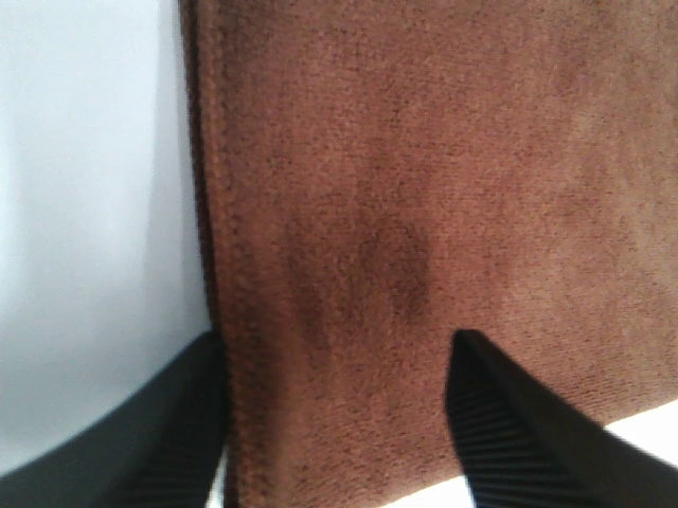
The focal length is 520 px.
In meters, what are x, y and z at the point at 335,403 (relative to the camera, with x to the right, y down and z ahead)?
(0.000, 0.043, 0.132)

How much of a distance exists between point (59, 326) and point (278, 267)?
0.047 m

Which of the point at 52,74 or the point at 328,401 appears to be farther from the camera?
the point at 328,401

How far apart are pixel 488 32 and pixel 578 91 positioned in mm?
40

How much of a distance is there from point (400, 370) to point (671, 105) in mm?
137

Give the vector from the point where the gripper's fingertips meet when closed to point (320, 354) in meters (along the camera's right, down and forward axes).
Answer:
(-0.004, -0.002, 0.007)

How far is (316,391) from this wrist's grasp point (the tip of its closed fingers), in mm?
11

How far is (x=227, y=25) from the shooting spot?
0.113 m

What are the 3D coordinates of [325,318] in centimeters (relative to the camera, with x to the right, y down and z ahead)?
(-0.3, 2.1, 12.8)

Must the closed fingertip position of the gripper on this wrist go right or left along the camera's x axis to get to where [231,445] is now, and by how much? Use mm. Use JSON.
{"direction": "left", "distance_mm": 24}

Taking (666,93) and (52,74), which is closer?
(52,74)

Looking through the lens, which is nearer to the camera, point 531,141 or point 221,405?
point 221,405

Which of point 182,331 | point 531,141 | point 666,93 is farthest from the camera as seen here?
point 666,93

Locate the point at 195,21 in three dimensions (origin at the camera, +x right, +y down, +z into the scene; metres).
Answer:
(-0.030, -0.044, 0.111)

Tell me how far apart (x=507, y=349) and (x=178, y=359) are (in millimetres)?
105

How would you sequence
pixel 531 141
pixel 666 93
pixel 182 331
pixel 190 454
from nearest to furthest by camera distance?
1. pixel 190 454
2. pixel 182 331
3. pixel 531 141
4. pixel 666 93

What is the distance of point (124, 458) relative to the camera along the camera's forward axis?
0.071 m

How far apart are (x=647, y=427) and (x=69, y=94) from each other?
0.756 feet

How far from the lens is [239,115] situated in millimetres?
116

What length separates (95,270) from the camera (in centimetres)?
11.1

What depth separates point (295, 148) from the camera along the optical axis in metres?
0.123

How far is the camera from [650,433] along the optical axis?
211 mm

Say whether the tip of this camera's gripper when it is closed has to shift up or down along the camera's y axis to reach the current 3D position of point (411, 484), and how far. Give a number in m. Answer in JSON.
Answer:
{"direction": "down", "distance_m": 0.038}

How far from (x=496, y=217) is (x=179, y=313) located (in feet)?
0.307

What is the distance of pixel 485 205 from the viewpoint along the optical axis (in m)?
0.153

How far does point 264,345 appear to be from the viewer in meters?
0.120

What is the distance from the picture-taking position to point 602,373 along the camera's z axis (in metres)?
0.186
